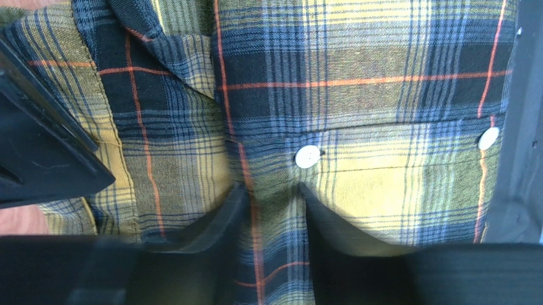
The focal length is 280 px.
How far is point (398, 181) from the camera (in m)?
0.157
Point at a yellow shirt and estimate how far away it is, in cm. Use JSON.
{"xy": [357, 95], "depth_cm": 13.8}
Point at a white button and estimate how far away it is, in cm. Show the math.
Position in the image: (308, 156)
Edges: (296, 164), (318, 148)
Span in pixels = sqrt((318 - 296)**2 + (164 - 148)**2) = 27 px
Actual span ~ 1.4 cm
Distance from the camera = focal length * actual span / span in pixels = 280 * 1.4 / 27 = 14.5 cm
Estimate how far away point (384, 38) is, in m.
0.130
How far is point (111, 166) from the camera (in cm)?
14.2
